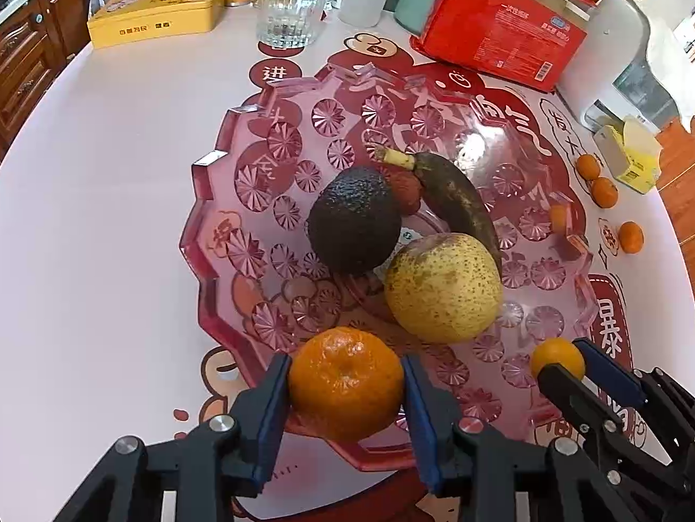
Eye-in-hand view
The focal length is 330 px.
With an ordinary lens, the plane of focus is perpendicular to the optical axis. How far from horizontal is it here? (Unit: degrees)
27
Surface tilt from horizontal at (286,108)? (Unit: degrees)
47
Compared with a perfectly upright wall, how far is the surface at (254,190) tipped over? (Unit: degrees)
46
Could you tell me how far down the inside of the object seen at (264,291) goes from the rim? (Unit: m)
0.07
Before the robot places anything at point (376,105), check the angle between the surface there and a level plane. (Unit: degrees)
49
